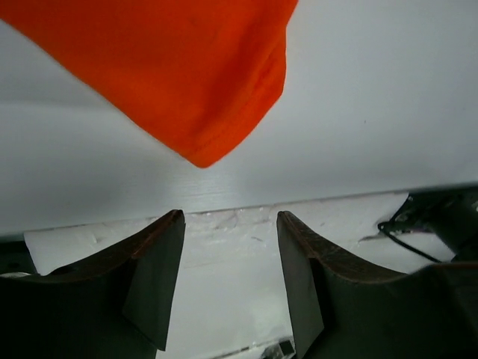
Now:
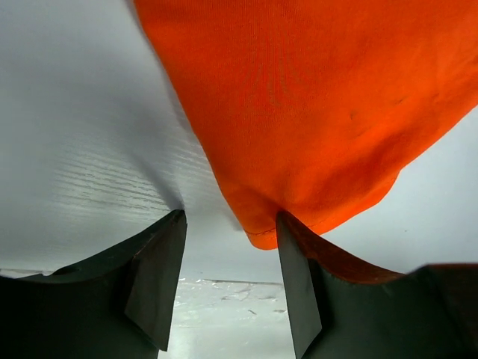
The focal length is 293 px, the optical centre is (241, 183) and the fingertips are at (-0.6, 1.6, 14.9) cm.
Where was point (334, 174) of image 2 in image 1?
[216, 79]
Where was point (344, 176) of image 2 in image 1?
[224, 77]
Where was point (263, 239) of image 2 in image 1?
[200, 158]
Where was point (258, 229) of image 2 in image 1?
[187, 148]
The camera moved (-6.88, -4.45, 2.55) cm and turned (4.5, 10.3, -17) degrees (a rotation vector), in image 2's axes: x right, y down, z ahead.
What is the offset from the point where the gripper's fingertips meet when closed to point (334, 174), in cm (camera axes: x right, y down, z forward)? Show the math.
Match in image 1: (216, 79)
Lens distortion: small
Without the rotation = (216, 79) rotated by (-4.5, -10.3, 17) degrees = (192, 92)
Disparity in x = 192 - 334 = -142 px
Pixels from centre = 192 - 241 = -49 px
Depth = (focal length · move right - pixels from centre · move ahead) / disparity = (293 · (-6.88) - (-49) · 2.55) / (-142) = (-2015.84 - (-124.95)) / (-142) = -1890.89 / (-142) = 13.3 cm
Right of the camera = (x - centre x) · depth / focal length = (334 - 241) · 13.3 / 293 = 4.2 cm
Down from the camera = (y - centre y) · depth / focal length = (174 - 183) · 13.3 / 293 = -0.4 cm
Offset = (right, down, depth) - fingertips = (4.2, -0.4, 13.3) - (-0.6, 1.6, 14.9) = (4.8, -2.0, -1.6) cm
Is that point where the fingertips would close? no
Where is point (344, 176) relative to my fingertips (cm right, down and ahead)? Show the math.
Match in image 1: (224, 77)
Lens distortion: small
Without the rotation = (224, 77) rotated by (-4.5, -10.3, 17) degrees = (200, 92)
Disparity in x = 200 - 344 = -144 px
Pixels from centre = 200 - 241 = -41 px
Depth = (focal length · move right - pixels from centre · move ahead) / disparity = (293 · (-6.88) - (-41) · 2.55) / (-144) = (-2015.84 - (-104.55)) / (-144) = -1911.29 / (-144) = 13.3 cm
Right of the camera = (x - centre x) · depth / focal length = (344 - 241) · 13.3 / 293 = 4.7 cm
Down from the camera = (y - centre y) · depth / focal length = (176 - 183) · 13.3 / 293 = -0.3 cm
Offset = (right, down, depth) - fingertips = (4.7, -0.3, 13.3) - (-0.6, 1.6, 14.9) = (5.3, -1.9, -1.6) cm
Is that point where the fingertips would close? no
